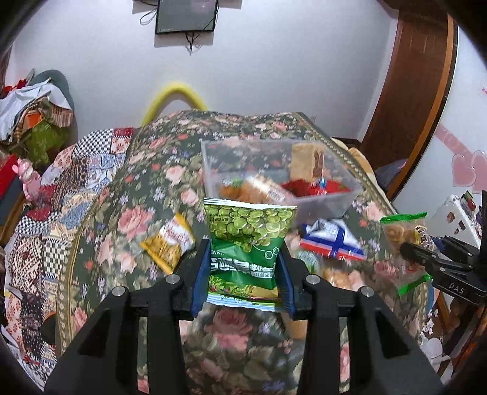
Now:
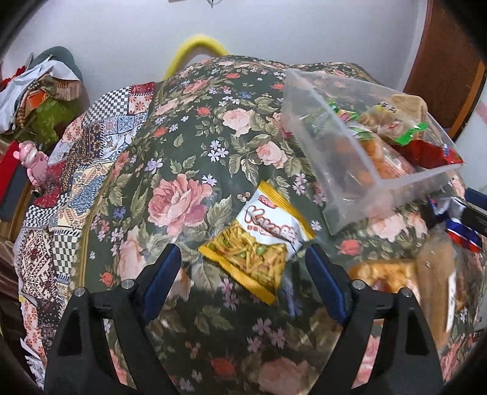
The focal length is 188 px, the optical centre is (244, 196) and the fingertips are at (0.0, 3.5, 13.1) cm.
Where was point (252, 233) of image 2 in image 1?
[165, 238]
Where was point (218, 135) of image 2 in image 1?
[161, 184]
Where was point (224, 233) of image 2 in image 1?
[152, 237]
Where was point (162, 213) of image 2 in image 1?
[125, 226]
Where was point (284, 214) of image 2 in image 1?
[181, 229]
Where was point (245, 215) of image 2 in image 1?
[164, 229]
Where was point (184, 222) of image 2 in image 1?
[135, 231]
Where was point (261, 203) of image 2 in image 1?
[172, 223]
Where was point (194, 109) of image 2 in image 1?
[151, 165]
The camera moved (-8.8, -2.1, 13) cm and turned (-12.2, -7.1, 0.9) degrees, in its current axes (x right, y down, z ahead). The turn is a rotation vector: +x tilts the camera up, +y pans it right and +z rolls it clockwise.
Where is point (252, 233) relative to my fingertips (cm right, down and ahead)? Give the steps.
In image 1: (165, 238)
Lens distortion: too large to triangulate
Estimated depth ≈ 14.1 cm
Right of the camera = (x - centre x) × depth / focal length = (252 - 244) × 14.1 / 188 = 0.6 cm
Down from the camera = (y - centre y) × depth / focal length = (233 - 196) × 14.1 / 188 = 2.8 cm
Offset = (right, down, depth) - fingertips = (0.6, 2.8, 14.1) - (0.0, 3.5, 13.1) = (0.6, -0.7, 1.0) cm
Between the fingers? maybe
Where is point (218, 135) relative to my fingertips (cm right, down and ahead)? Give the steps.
In image 1: (161, 184)
Lens distortion: too large to triangulate
Estimated depth ≈ 20.8 cm
Right of the camera ≈ -3.0 cm
Down from the camera ≈ -7.1 cm
Offset = (right, down, depth) - fingertips = (-3.0, -7.1, 20.8) - (0.0, 3.5, 13.1) = (-3.0, -10.6, 7.7) cm
Between the fingers? no
